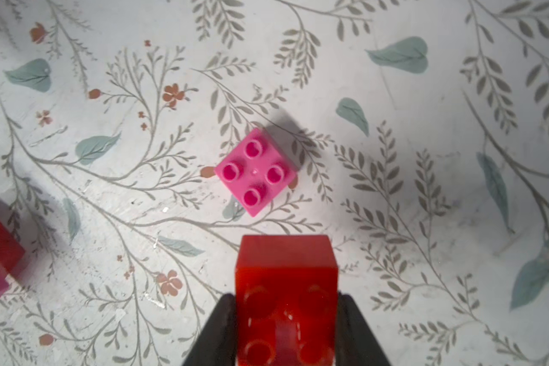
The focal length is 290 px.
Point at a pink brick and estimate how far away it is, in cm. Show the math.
Location: (255, 171)
Edges: (234, 148), (277, 194)
Size in pixels = sqrt((277 - 234)**2 + (194 - 148)**2) = 63 px
True size ~ 3.1 cm
Depth = focal length * true size / size in pixels = 290 * 3.1 / 63 = 14.3 cm
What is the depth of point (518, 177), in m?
0.150
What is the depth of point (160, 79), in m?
0.172
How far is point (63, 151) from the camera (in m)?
0.181
